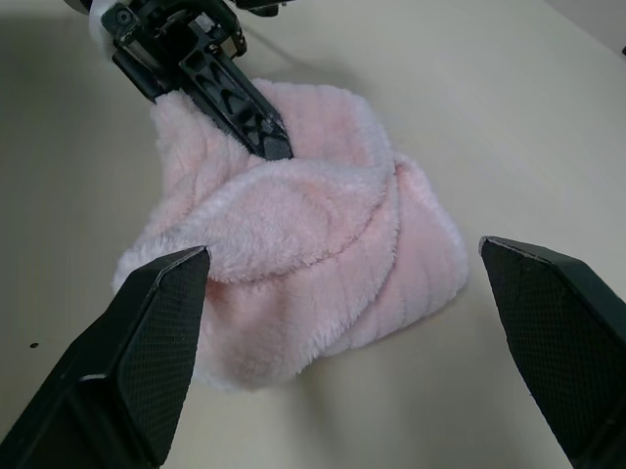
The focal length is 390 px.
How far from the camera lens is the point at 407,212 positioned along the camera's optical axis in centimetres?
17.8

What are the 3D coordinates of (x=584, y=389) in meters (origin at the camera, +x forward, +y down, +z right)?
(0.065, 0.026, 0.047)

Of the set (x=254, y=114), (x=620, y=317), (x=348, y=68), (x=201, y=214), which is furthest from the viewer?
(x=348, y=68)

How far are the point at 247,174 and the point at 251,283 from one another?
0.043 metres

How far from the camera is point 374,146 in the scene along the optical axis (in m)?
0.184

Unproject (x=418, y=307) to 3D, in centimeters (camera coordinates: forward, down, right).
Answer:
(16.5, 3.1, 4.7)

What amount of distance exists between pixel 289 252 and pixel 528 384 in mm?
83

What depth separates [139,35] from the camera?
17.0 centimetres

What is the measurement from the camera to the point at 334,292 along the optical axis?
14.7cm

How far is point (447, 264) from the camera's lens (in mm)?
173

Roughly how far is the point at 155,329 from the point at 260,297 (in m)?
0.071

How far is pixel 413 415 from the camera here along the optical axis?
148 millimetres

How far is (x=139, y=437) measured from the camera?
62mm

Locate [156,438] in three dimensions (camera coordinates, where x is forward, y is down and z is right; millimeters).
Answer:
(66, 35, -26)

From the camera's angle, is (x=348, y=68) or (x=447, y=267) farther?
(x=348, y=68)

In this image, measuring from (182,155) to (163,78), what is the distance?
4.2 cm

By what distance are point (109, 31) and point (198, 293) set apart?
0.457 feet

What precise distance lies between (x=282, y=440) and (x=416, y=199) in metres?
0.117

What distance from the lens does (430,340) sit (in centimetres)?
16.3

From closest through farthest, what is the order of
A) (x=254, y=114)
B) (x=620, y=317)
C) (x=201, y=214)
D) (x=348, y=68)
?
1. (x=620, y=317)
2. (x=201, y=214)
3. (x=254, y=114)
4. (x=348, y=68)

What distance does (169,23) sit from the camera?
0.572ft

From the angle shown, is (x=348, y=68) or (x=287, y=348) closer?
(x=287, y=348)

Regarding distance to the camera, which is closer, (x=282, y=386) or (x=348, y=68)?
(x=282, y=386)
